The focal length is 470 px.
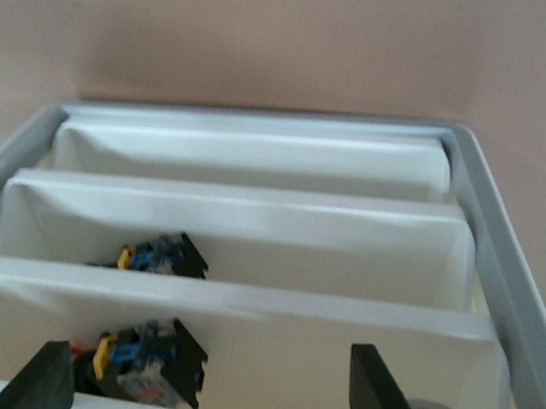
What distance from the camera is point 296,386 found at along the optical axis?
0.748ft

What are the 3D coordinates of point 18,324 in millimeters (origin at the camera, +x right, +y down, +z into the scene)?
(-130, 61, 232)

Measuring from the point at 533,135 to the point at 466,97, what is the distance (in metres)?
0.050

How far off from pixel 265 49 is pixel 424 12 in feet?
0.305

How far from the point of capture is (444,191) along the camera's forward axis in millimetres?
283

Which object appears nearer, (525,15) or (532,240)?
(525,15)

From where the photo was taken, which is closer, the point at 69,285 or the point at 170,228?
the point at 69,285

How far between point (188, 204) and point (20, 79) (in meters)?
0.181

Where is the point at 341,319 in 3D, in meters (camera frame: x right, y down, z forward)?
(0.027, 0.046, 0.193)

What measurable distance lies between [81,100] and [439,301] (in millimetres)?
273

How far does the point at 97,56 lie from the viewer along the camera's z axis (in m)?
0.308

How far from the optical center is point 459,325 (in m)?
0.192

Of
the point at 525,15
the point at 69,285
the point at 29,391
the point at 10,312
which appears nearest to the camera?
the point at 29,391

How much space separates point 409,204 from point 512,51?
11.0cm

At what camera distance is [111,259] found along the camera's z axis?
0.297 metres

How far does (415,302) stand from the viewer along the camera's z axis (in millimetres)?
278

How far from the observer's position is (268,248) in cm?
27.0

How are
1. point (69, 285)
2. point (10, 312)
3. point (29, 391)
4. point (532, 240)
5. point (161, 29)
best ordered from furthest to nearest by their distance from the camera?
point (532, 240) → point (161, 29) → point (10, 312) → point (69, 285) → point (29, 391)

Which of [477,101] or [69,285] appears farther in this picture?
[477,101]

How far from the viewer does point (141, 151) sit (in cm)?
32.2

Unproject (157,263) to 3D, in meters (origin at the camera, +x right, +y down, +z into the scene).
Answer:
(-0.067, 0.034, 0.266)

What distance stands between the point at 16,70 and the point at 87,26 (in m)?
0.074

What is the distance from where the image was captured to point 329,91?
0.988 feet
